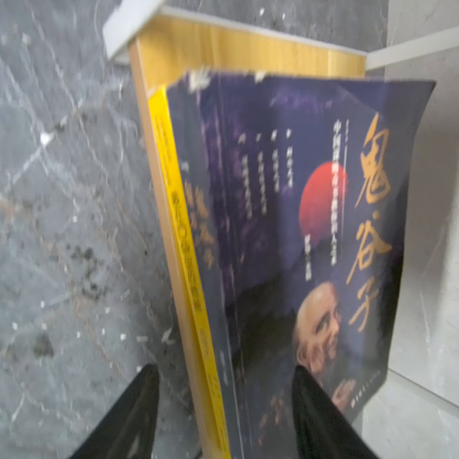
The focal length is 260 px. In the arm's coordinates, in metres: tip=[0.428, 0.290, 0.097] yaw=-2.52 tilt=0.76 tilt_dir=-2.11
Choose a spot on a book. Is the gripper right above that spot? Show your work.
Book: at (284, 155)
Going straight down, the gripper lands at: (140, 297)
Gap right in the image: about 0.028 m
Gap up in the image: about 0.076 m
Image right, in the arm's axes = (cos(yaw), sin(yaw)) = (cos(-2.52), sin(-2.52)) = (-0.813, -0.582)
Image up, in the arm's axes = (-sin(yaw), cos(yaw)) = (0.582, -0.813)
Move = gap right * image right + gap up * image up = 0.028 * (-0.813, -0.582) + 0.076 * (0.582, -0.813) = (0.021, -0.078) m
New position = tip + move = (0.428, 0.290) + (0.021, -0.078) = (0.449, 0.212) m
Length of the move = sqrt(0.021^2 + (-0.078)^2) = 0.081 m
Lined up (within 0.02 m)? 0.081 >= 0.02, so no
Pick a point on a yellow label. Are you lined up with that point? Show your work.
Yellow label: at (159, 101)
Going straight down, the gripper lands at: (140, 297)
Gap right in the image: about -0.006 m, after correcting for the viewing angle (in raw pixels, the point is right of the landing spot)
Gap up in the image: about 0.094 m
Image right, in the arm's axes = (cos(yaw), sin(yaw)) = (cos(-2.52), sin(-2.52)) = (-0.813, -0.582)
Image up, in the arm's axes = (-sin(yaw), cos(yaw)) = (0.582, -0.813)
Move = gap right * image right + gap up * image up = -0.006 * (-0.813, -0.582) + 0.094 * (0.582, -0.813) = (0.060, -0.073) m
New position = tip + move = (0.428, 0.290) + (0.060, -0.073) = (0.488, 0.217) m
Length of the move = sqrt(0.060^2 + (-0.073)^2) = 0.094 m
Lined up (within 0.02 m)? 0.094 >= 0.02, so no
